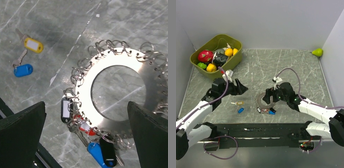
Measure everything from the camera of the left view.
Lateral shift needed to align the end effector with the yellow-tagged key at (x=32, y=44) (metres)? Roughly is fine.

0.11 m to the left.

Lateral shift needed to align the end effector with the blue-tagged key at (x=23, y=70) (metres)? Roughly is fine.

0.14 m to the left.

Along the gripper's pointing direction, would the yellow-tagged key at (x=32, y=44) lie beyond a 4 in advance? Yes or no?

Yes.

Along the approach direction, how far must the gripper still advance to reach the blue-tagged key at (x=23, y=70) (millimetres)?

132 mm.

